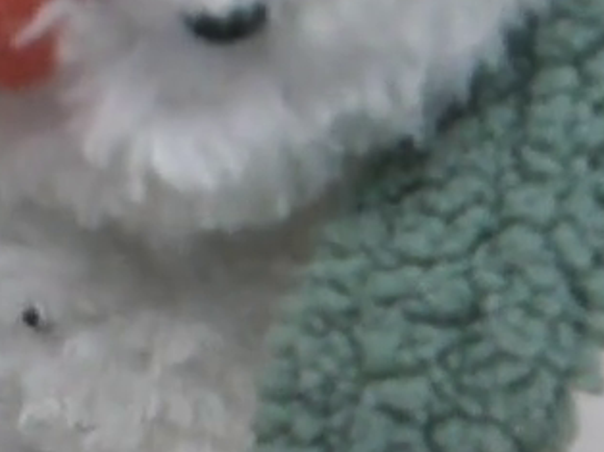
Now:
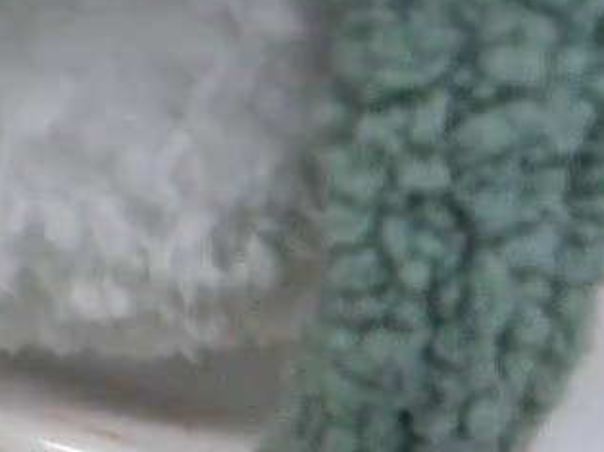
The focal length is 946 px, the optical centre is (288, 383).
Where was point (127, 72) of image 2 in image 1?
[238, 322]
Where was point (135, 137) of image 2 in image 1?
[239, 360]
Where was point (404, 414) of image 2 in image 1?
out of view
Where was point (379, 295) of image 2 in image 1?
out of view
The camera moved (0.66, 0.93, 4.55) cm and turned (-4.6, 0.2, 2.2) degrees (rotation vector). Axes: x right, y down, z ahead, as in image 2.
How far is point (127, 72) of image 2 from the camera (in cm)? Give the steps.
Match in image 1: (238, 322)
Lens distortion: small
With the camera's turn undone = (238, 322) rotated by (4.6, -0.2, -2.2) degrees = (230, 247)
Shift in y = 247 - 72 = 175 px
Pixels from centre = 247 - 383 = -136 px
Depth = (focal length * move down - pixels from centre * move ahead) / shift = (946 * 0.93 - (-136) * 4.55) / 175 = (879.78 - (-618.8)) / 175 = 1498.58 / 175 = 8.6 cm
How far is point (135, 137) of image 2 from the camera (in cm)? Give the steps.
Match in image 1: (239, 360)
Lens distortion: small
With the camera's turn undone = (239, 360) rotated by (4.6, -0.2, -2.2) degrees = (233, 286)
Shift in y = 286 - 137 = 149 px
Pixels from centre = 286 - 383 = -97 px
Depth = (focal length * move down - pixels from centre * move ahead) / shift = (946 * 0.93 - (-97) * 4.55) / 149 = (879.78 - (-441.35)) / 149 = 1321.13 / 149 = 8.9 cm
